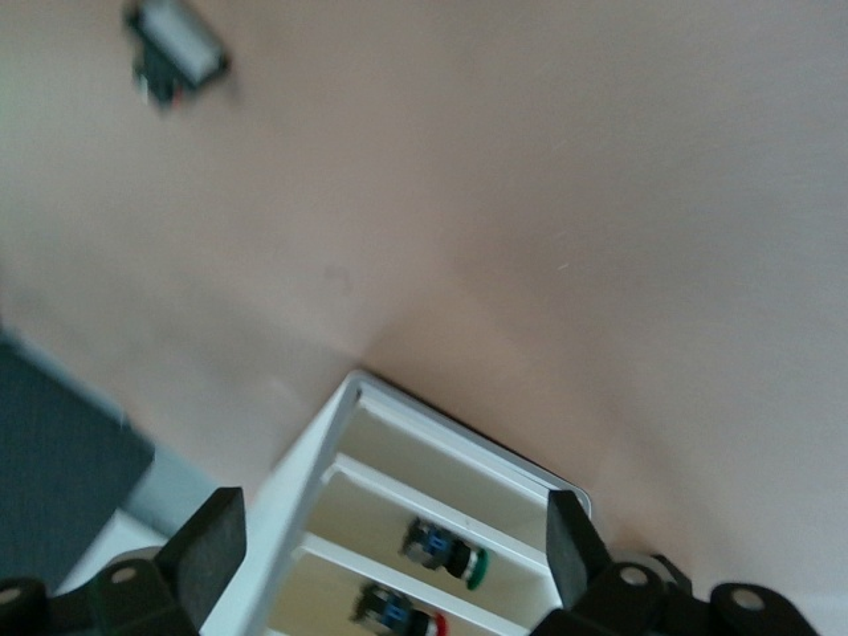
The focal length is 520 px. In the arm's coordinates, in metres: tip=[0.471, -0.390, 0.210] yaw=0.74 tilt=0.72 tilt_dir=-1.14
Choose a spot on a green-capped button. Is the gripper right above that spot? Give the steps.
Green-capped button: pixel (449, 554)
Where the gripper would land: (500, 186)
Gap right in the picture ≈ -0.006 m
Gap up in the picture ≈ -0.325 m
Picture right, in the arm's axes = (cos(yaw), sin(yaw)) = (cos(0.74), sin(0.74)) = (0.738, 0.674)
Picture up, in the arm's axes = (-sin(yaw), cos(yaw)) = (-0.674, 0.738)
Move = gap right × picture right + gap up × picture up = -0.006 × (0.738, 0.674) + (-0.325) × (-0.674, 0.738) = (0.215, -0.244) m
Goal = tip + move = (0.471, -0.390) + (0.215, -0.244) = (0.686, -0.634) m
Length of the move = √(0.215² + (-0.244)²) = 0.325 m
Lined up (within 0.02 m)? 0.325 ≥ 0.02, so no
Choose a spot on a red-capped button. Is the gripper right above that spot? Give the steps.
Red-capped button: pixel (404, 614)
Where the gripper would land: (500, 186)
Gap right in the picture ≈ -0.030 m
Gap up in the picture ≈ -0.313 m
Picture right, in the arm's axes = (cos(yaw), sin(yaw)) = (cos(0.74), sin(0.74)) = (0.738, 0.674)
Picture up, in the arm's axes = (-sin(yaw), cos(yaw)) = (-0.674, 0.738)
Move = gap right × picture right + gap up × picture up = -0.030 × (0.738, 0.674) + (-0.313) × (-0.674, 0.738) = (0.189, -0.251) m
Goal = tip + move = (0.471, -0.390) + (0.189, -0.251) = (0.660, -0.641) m
Length of the move = √(0.189² + (-0.251)²) = 0.314 m
Lined up (within 0.02 m)? 0.314 ≥ 0.02, so no
